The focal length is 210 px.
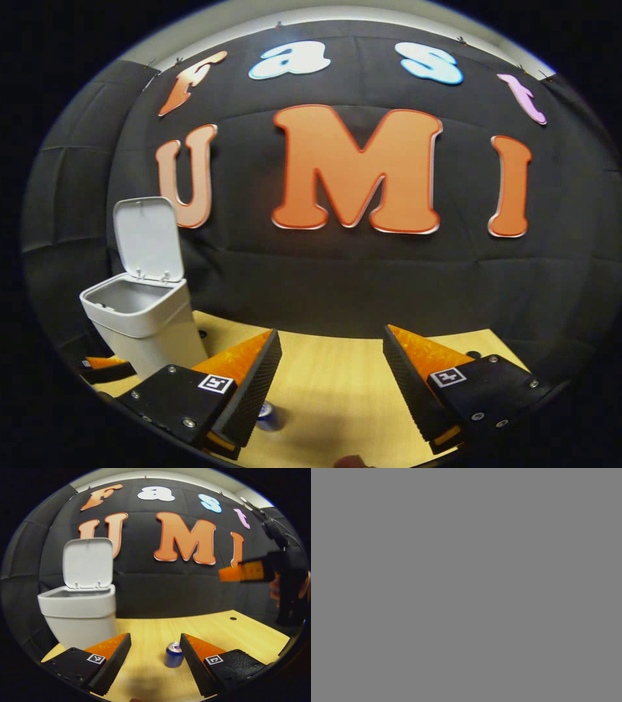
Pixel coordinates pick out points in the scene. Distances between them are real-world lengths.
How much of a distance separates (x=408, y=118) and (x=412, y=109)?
28 mm

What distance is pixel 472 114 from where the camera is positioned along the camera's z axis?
11.27 inches

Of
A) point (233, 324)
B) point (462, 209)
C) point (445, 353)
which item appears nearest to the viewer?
point (445, 353)

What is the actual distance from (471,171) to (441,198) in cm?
10.7

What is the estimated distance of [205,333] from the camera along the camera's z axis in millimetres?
528

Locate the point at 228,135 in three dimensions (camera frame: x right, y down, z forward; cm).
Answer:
(-20.8, -28.0, 43.6)

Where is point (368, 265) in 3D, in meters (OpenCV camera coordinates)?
(0.124, 0.078, 0.438)

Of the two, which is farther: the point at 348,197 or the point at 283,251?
the point at 283,251

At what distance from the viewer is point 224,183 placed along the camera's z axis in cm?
46.6

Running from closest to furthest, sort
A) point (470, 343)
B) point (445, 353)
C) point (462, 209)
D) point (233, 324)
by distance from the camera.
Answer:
point (445, 353), point (462, 209), point (470, 343), point (233, 324)

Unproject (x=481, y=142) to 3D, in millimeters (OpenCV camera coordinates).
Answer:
(373, -238, 297)

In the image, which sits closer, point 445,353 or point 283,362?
point 445,353

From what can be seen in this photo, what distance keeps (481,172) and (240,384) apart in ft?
1.731

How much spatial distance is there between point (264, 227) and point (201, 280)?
12.56 inches

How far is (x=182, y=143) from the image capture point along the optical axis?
466 mm

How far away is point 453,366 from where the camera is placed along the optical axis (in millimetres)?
65

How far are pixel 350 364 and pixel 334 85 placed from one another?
75.7 centimetres

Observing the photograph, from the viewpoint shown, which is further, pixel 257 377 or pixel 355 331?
pixel 355 331

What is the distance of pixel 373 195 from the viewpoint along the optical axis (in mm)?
390

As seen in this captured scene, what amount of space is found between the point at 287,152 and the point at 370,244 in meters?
0.284

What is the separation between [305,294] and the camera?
0.499m

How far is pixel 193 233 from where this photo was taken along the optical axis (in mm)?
526

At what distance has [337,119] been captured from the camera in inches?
14.51
